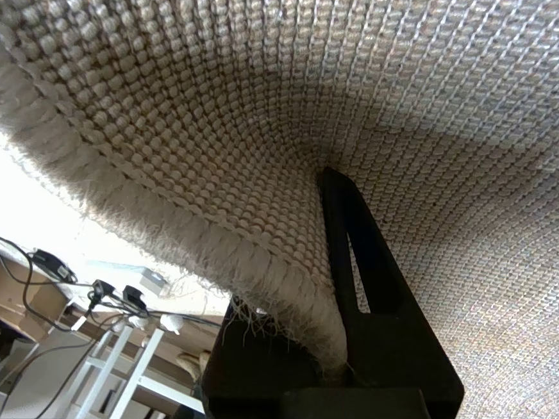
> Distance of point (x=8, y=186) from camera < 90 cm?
Yes
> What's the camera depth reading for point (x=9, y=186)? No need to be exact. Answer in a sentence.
I'd say 57 cm.
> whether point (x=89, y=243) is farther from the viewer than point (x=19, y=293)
No
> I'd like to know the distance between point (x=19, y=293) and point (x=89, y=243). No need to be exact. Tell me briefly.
Looks like 44 cm.
